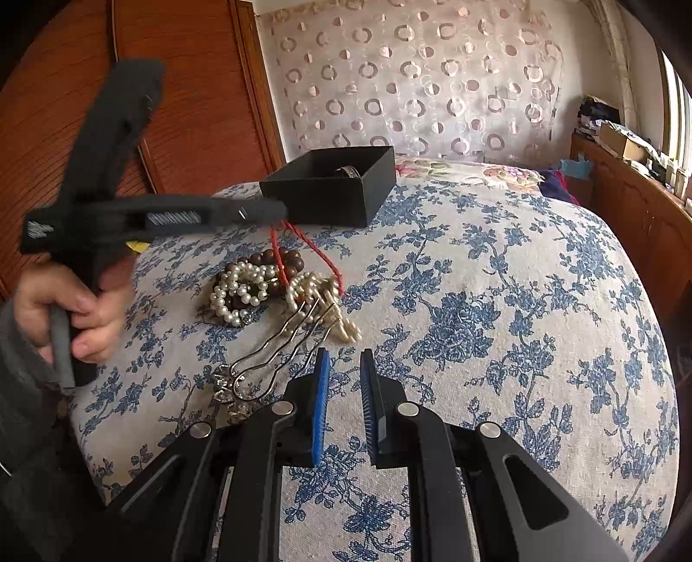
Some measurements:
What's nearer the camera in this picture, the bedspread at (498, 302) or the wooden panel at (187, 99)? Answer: the bedspread
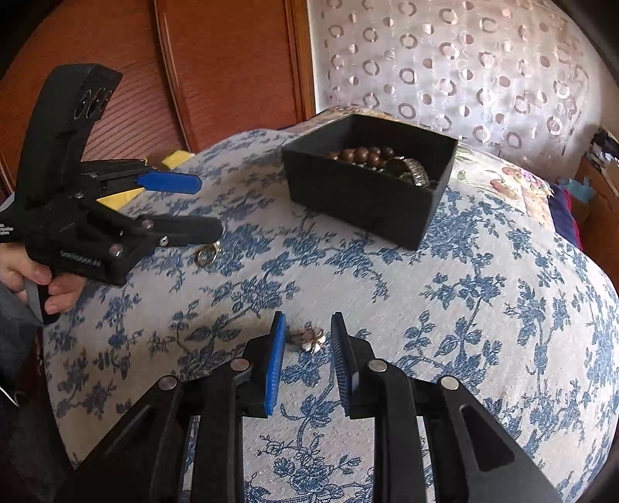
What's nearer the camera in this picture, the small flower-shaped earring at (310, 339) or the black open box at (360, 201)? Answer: the small flower-shaped earring
